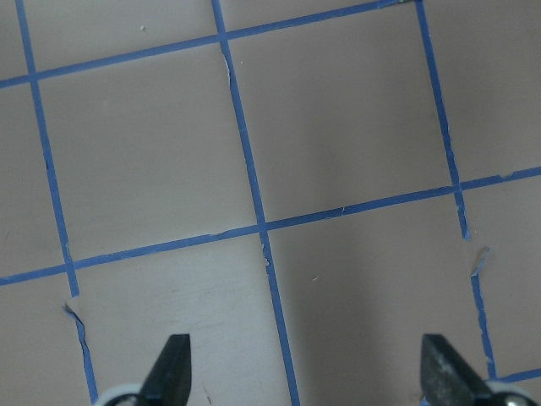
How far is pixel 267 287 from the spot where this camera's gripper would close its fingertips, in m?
0.321

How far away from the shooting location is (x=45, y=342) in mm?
479

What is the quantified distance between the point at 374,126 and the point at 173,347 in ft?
1.326

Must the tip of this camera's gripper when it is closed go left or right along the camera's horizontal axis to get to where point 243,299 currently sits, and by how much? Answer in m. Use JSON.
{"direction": "left", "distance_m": 0.049}

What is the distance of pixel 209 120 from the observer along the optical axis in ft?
1.571

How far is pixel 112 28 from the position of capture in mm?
480

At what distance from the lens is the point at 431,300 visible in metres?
0.475

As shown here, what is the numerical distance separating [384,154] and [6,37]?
48.7 centimetres

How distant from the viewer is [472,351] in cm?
47.5

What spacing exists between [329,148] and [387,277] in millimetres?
173

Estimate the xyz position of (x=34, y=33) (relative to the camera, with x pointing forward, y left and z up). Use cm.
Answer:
(48.1, 29.4, 21.1)

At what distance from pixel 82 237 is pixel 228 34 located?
0.306 meters

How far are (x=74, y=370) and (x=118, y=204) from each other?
0.689 feet

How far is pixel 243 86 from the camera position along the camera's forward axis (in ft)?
1.571

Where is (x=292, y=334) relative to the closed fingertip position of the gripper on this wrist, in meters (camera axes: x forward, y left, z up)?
(0.317, -0.011, -0.101)

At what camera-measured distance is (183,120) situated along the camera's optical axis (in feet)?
1.572

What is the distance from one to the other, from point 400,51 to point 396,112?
0.075 m

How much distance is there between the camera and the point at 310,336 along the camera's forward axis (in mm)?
477

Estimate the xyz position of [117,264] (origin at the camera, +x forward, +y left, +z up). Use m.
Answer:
(0.479, 0.189, -0.073)

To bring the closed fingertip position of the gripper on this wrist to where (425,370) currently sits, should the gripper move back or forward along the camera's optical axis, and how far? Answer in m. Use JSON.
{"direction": "back", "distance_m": 0.018}

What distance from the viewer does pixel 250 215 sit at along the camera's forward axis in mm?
478

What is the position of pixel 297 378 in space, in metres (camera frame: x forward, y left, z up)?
(0.477, -0.030, -0.212)
